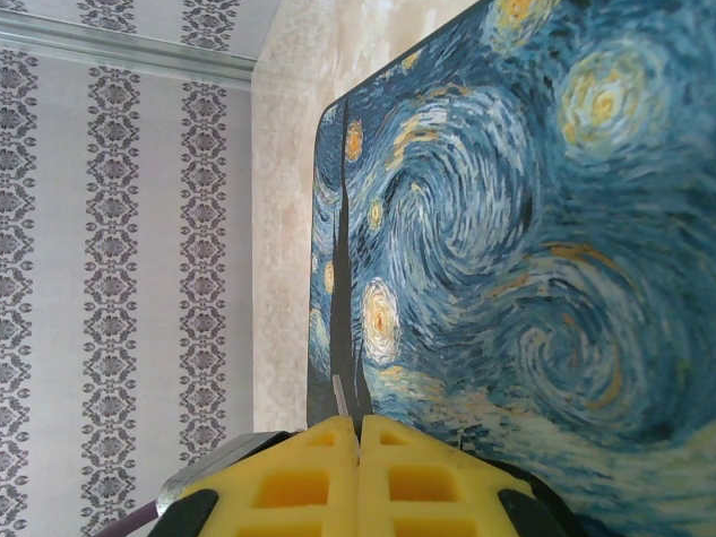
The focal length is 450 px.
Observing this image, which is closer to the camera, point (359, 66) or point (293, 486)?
point (293, 486)

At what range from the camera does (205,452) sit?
702mm

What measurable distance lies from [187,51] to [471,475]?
79.2 cm

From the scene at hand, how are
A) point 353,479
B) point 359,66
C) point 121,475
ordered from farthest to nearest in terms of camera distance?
point 121,475, point 359,66, point 353,479

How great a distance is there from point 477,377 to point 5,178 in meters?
0.761

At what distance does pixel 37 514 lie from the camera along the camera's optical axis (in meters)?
0.610

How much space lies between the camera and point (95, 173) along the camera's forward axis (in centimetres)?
66.7

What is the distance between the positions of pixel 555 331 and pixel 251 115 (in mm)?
714

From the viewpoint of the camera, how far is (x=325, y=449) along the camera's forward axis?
0.077 metres

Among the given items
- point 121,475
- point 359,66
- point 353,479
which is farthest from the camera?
point 121,475

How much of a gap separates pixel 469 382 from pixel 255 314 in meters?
0.607

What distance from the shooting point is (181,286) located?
70.6 cm

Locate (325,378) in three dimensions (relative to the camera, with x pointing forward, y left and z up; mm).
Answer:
(153, 11, -38)

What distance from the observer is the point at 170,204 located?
0.707 metres

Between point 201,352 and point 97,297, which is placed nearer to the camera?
point 97,297

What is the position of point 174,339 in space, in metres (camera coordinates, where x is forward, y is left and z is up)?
(0.696, 0.288, -0.112)

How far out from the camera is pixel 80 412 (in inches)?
25.11

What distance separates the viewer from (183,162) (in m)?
0.720

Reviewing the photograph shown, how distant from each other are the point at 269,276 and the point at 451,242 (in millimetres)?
507

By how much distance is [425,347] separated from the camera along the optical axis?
0.100 metres

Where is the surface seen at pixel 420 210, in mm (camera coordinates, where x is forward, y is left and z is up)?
(102, -14, 13)

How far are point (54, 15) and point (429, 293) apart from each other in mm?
771

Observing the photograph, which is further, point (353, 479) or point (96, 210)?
point (96, 210)
